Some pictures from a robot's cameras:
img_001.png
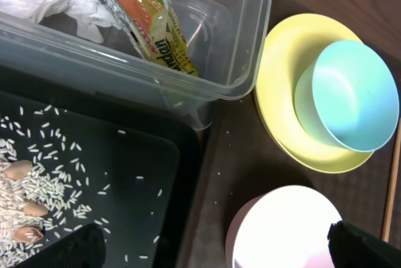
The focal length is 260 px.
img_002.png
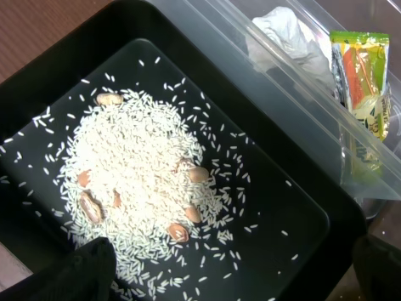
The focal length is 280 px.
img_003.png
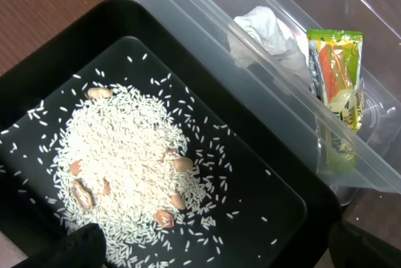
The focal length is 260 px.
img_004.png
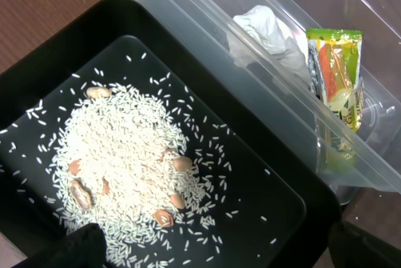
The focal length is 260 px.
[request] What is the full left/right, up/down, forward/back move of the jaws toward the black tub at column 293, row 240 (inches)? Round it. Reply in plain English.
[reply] 3 inches to the right, 4 inches down and 4 inches forward, relative to the hand.
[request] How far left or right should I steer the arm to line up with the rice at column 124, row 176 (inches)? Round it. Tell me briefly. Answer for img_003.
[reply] Maybe 3 inches to the left.
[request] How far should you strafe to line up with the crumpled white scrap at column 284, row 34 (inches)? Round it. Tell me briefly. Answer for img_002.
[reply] 2 inches to the right.
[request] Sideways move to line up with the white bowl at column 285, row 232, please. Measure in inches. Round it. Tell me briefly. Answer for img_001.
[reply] Close to 3 inches to the right.
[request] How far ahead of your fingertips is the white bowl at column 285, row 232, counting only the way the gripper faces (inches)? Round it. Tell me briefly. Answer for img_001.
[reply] The white bowl at column 285, row 232: 5 inches.
